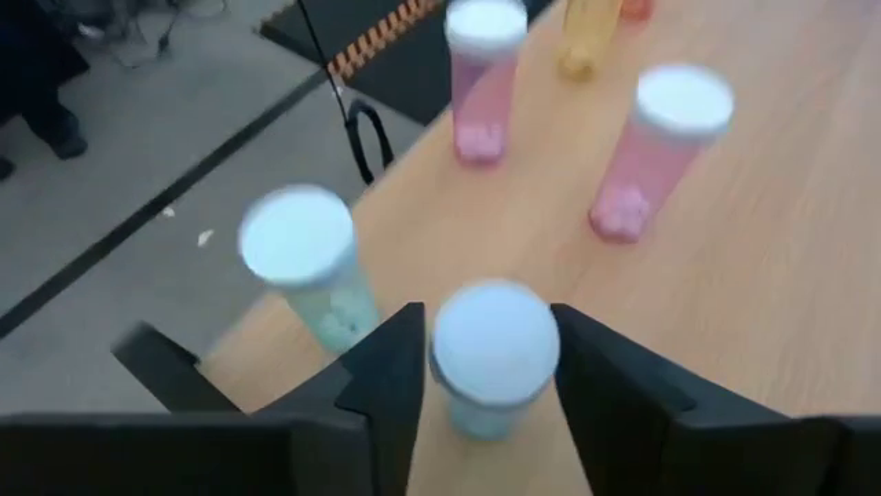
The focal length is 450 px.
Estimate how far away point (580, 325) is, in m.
0.09
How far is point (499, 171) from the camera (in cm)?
19.5
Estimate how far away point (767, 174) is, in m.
0.19
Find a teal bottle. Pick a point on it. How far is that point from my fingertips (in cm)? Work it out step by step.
Where the fingertips would meet: at (485, 330), depth ≈ 11.0 cm
Teal bottle: at (492, 361), depth ≈ 9.1 cm
Forward = object depth − fingertip depth = 9.1 − 11.0 = -1.9 cm
Right of the fingertips ≈ 0.0 cm
Down from the fingertips ≈ 0.3 cm
Total distance = √(forward² + right² + down²) = √((-1.9)² + 0.0² + 0.3²) = 1.9 cm
